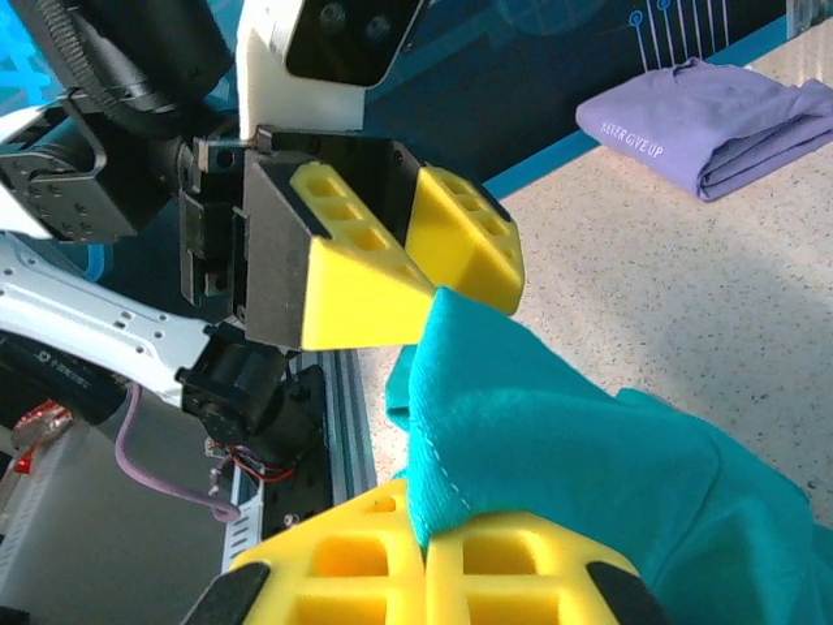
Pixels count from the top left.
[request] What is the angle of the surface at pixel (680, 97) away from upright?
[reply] 82°.
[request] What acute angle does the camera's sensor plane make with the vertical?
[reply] 37°.
